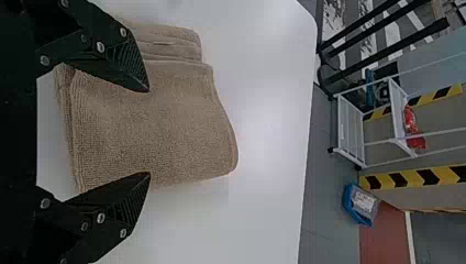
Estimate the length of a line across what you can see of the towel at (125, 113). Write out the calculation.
True span ≈ 17.0 cm
Edges: (64, 126), (217, 96)
Apparent span = √((217 − 64)² + (126 − 96)²) = 156 px
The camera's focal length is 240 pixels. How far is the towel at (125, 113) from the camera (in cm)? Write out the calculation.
Distance from the camera = focal length × true span ÷ apparent span = 240 × 17.0 ÷ 156 = 26.2 cm
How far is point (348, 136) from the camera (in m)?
2.012
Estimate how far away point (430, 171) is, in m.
1.662
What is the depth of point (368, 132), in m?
2.173
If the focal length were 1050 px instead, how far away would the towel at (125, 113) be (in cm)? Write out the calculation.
Distance from the camera = focal length × true span ÷ apparent span = 1050 × 17.0 ÷ 156 = 114.4 cm
